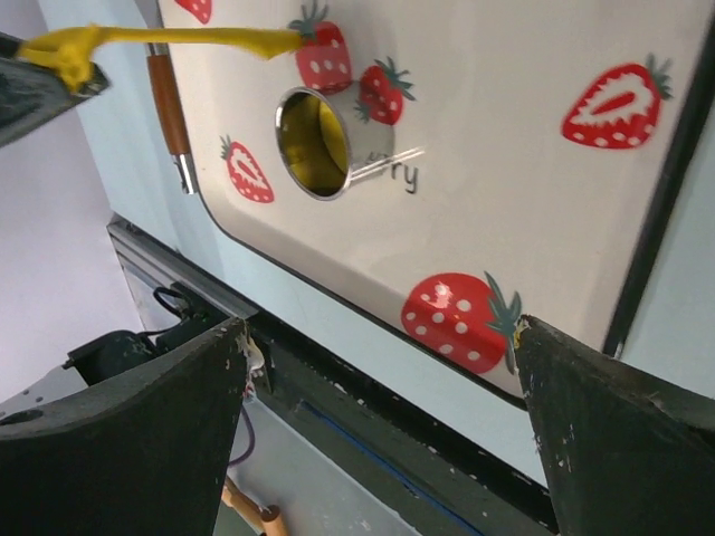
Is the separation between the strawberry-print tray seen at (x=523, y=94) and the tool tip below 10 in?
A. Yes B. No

A.

